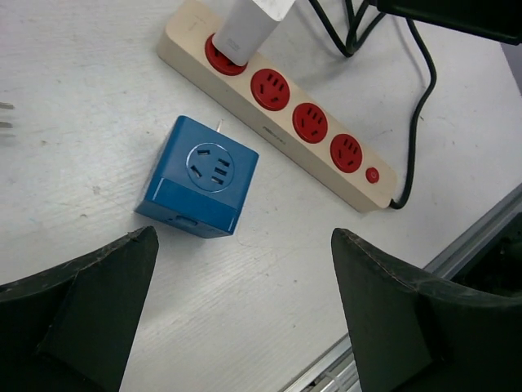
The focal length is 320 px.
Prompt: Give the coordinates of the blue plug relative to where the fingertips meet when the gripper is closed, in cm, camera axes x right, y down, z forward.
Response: [-2.6, -3.3, 4.8]

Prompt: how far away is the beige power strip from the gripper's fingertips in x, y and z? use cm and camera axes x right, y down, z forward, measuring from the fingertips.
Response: [0.7, -10.3, 10.8]

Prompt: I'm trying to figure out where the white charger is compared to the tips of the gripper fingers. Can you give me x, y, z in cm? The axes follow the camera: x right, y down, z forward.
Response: [0.4, -13.4, 5.9]

